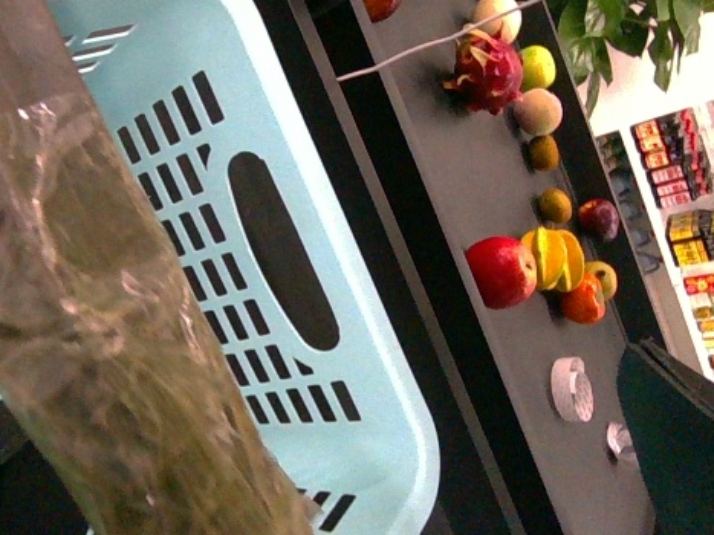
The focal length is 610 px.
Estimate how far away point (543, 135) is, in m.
1.128
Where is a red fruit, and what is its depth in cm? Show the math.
Location: (488, 72)
Opposite edges: (474, 110), (500, 39)
Size in the image = sqrt((500 - 474)^2 + (110 - 39)^2) = 76 px
Real size ≈ 10.6 cm
Distance from the camera = focal length * real size / size in the image = 610 * 10.6 / 76 = 85.1 cm
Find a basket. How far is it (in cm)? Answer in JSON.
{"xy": [165, 32], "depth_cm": 27.7}
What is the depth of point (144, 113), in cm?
31.3
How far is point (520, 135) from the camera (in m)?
1.142
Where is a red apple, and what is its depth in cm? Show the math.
Location: (502, 262)
Opposite edges: (492, 237), (518, 303)
Size in the image = sqrt((518 - 492)^2 + (303 - 237)^2) = 71 px
Real size ≈ 9.2 cm
Distance from the camera = focal length * real size / size in the image = 610 * 9.2 / 71 = 79.0 cm
